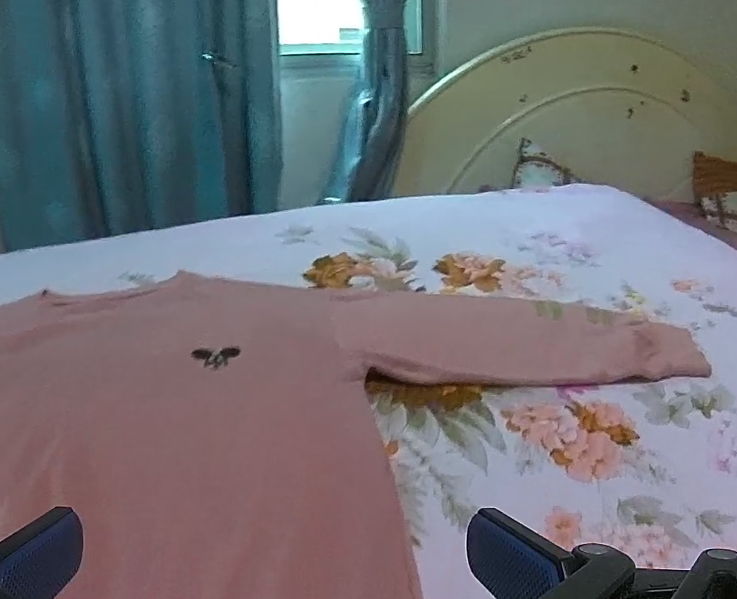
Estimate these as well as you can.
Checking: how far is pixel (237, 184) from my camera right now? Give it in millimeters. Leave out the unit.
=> 1662
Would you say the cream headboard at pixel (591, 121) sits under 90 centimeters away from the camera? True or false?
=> False.
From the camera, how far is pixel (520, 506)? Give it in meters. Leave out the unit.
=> 0.407
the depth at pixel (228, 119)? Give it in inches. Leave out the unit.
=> 62.0
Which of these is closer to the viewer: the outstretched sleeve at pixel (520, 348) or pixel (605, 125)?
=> outstretched sleeve at pixel (520, 348)
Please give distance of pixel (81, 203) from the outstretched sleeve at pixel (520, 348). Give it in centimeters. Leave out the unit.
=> 141.5
